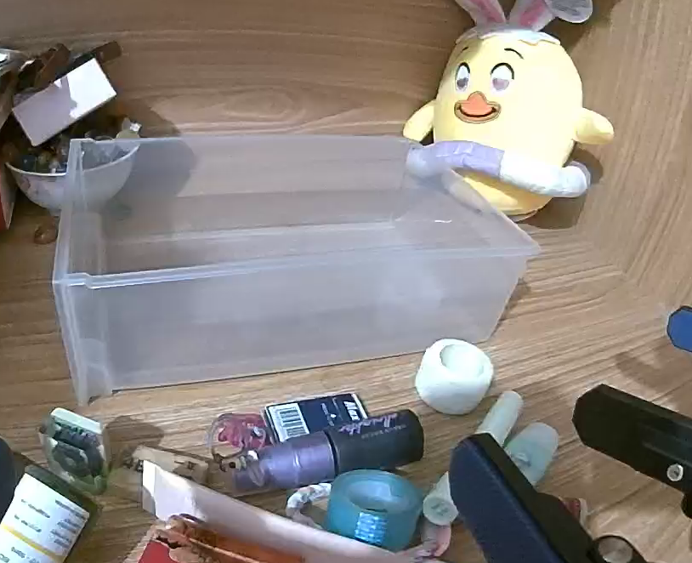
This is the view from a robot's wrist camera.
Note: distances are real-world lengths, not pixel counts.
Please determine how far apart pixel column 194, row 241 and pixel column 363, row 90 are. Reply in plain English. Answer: 248 mm
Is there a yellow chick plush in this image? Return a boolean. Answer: true
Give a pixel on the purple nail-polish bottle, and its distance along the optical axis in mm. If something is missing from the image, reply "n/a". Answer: column 331, row 450, 217 mm
